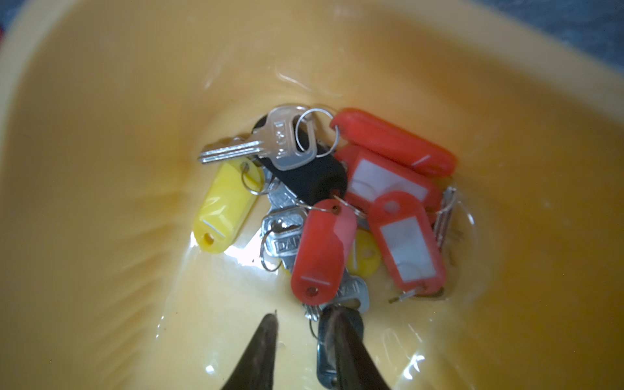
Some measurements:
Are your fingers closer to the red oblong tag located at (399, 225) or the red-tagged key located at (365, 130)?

the red oblong tag

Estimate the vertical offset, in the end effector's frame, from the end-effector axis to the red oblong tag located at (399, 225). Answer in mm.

up by 37 mm

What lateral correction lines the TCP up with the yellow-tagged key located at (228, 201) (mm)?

left by 36 mm

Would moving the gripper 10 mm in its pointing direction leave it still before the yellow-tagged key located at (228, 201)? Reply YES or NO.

YES

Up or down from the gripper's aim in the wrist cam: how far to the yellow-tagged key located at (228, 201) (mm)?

up by 40 mm

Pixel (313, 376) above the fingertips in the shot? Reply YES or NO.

NO

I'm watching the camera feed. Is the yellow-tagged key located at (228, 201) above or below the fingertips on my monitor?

above

